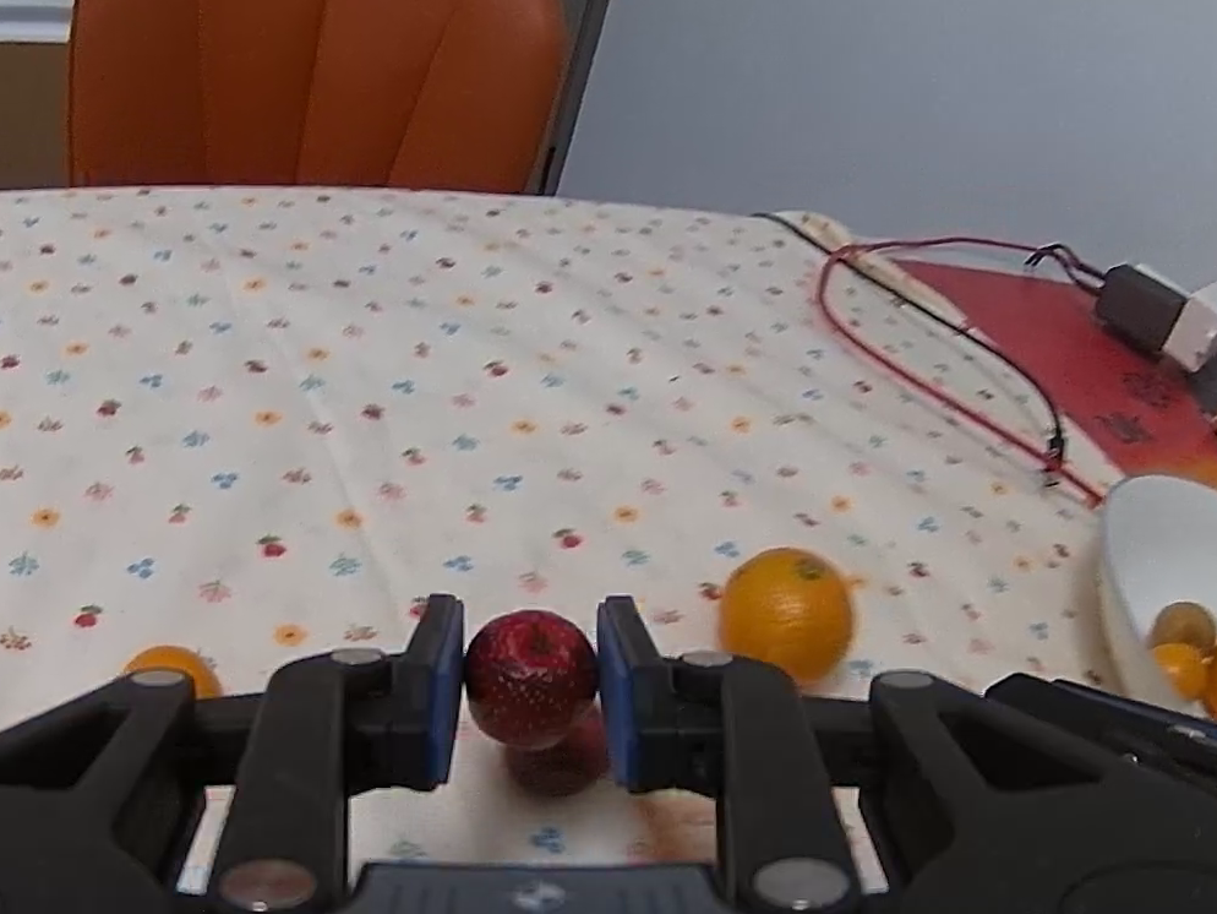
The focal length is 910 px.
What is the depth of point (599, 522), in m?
0.289
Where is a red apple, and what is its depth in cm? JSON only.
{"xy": [530, 664], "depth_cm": 13.2}
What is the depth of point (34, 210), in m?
0.373
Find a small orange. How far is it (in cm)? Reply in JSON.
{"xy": [789, 609], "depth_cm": 23.4}
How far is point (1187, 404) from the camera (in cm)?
53.7
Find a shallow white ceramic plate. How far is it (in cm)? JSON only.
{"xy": [1175, 537], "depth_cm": 32.1}
